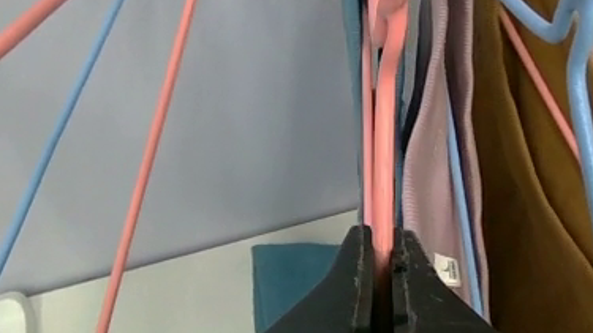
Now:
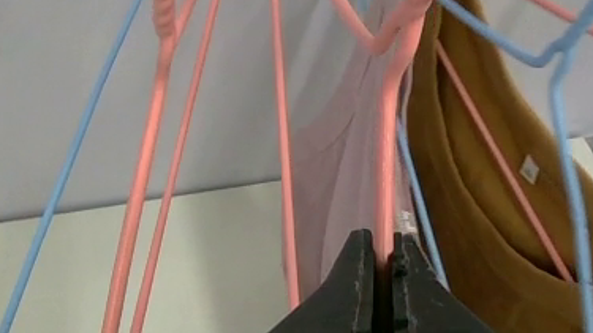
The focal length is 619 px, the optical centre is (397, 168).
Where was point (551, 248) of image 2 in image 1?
out of view
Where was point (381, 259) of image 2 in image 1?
on the gripper
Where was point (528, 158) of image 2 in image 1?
out of view
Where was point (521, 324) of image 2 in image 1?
out of view
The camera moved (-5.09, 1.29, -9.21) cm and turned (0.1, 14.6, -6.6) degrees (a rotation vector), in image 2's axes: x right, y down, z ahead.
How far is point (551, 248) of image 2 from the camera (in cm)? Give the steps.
In image 1: out of view, so can't triangulate
Estimated depth ≈ 33.5 cm
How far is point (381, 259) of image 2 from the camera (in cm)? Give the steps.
In image 1: it moves with the camera, so can't triangulate
Estimated depth ≈ 12.4 cm
